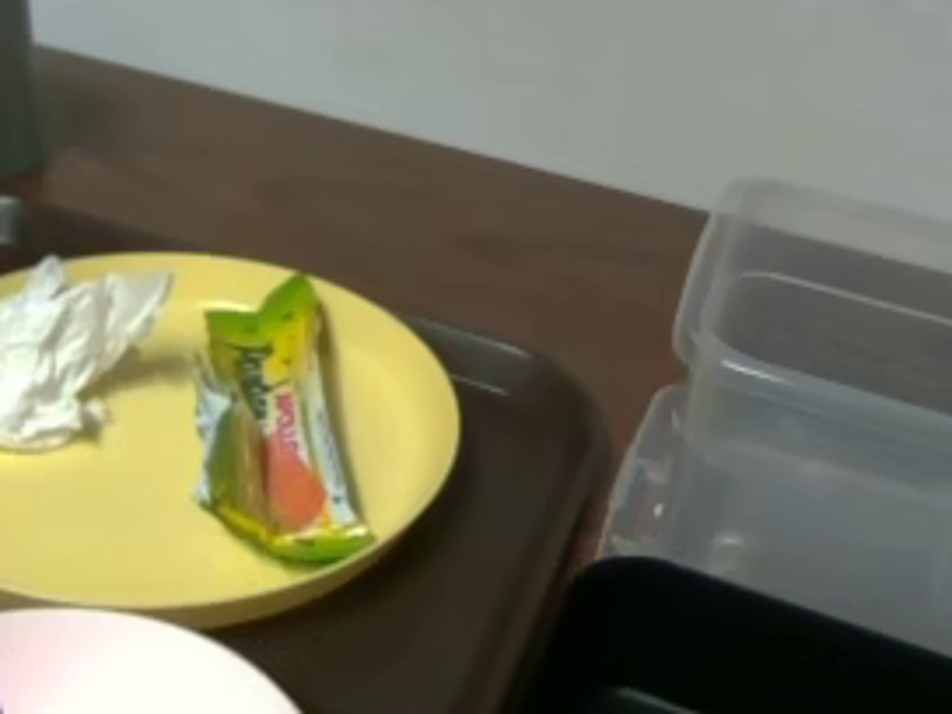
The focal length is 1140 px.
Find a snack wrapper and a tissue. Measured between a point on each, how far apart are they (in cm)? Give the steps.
Snack wrapper: pixel (278, 484), depth: about 35.2 cm
Tissue: pixel (12, 358), depth: about 36.0 cm
Difference across the image: about 9.5 cm
Depth difference = 36.0 - 35.2 = 0.8 cm
Distance = sqrt(difference across the image^2 + depth difference^2) = sqrt(9.5^2 + 0.8^2) = 9.5 cm
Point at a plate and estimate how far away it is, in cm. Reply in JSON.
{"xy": [43, 526], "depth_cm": 32.6}
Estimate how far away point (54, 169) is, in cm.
53.2
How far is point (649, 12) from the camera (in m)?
0.576
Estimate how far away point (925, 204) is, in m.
0.588
